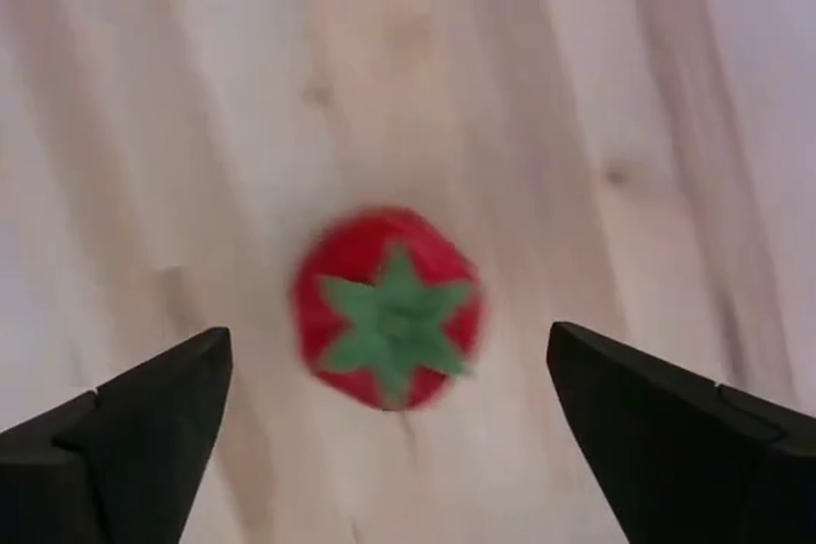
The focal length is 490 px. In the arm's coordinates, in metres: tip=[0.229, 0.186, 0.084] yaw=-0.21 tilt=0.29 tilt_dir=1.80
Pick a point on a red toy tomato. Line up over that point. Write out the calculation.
Red toy tomato: at (389, 309)
Spot straight below the gripper: (407, 324)
Error right in the picture: about -0.005 m
Error up in the picture: about 0.004 m
Picture right, in the arm's axes = (cos(yaw), sin(yaw)) = (cos(-0.21), sin(-0.21)) = (0.978, -0.208)
Picture up, in the arm's axes = (-sin(yaw), cos(yaw)) = (0.208, 0.978)
Move = error right * picture right + error up * picture up = -0.005 * (0.978, -0.208) + 0.004 * (0.208, 0.978) = (-0.004, 0.005) m
New position = tip + move = (0.229, 0.186) + (-0.004, 0.005) = (0.225, 0.191) m
Distance to move = sqrt((-0.004)^2 + 0.005^2) = 0.006 m
Lined up to begin with (within 0.02 m)? 0.006 < 0.02, so yes
